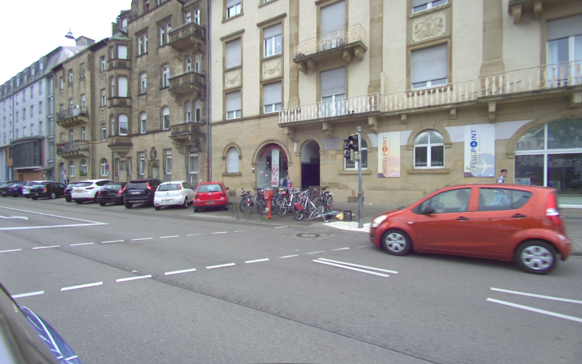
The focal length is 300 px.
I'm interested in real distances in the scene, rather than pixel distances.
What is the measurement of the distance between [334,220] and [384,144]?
5794 millimetres

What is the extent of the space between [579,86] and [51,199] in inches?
1375

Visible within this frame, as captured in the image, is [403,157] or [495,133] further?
[403,157]

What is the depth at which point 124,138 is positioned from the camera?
29.1m

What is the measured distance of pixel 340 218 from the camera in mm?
11100

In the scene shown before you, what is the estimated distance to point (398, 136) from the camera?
586 inches

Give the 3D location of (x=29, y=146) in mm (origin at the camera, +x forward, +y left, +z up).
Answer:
(43949, 37364, 4835)

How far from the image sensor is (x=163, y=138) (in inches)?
1030

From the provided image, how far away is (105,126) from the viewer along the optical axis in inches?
1266

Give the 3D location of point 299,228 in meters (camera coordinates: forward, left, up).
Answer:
(10.07, -0.44, -1.53)

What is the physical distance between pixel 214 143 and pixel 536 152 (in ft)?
60.9

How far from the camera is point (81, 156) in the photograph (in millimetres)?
33061

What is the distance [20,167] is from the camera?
1783 inches

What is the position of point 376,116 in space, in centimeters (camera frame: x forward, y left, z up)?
(1485, -445, 310)

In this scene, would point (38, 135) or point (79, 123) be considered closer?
point (79, 123)

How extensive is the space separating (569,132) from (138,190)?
2018cm

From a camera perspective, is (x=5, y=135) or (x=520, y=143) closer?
(x=520, y=143)

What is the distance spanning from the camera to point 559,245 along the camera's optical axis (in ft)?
16.4

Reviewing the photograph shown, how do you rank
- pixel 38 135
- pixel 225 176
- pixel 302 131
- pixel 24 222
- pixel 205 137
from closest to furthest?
pixel 24 222 < pixel 302 131 < pixel 225 176 < pixel 205 137 < pixel 38 135

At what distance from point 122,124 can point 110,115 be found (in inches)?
63.2

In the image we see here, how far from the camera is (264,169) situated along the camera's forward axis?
21252mm

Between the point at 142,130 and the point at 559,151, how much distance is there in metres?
29.8

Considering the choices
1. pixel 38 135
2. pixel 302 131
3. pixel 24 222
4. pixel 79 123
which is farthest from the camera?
pixel 38 135
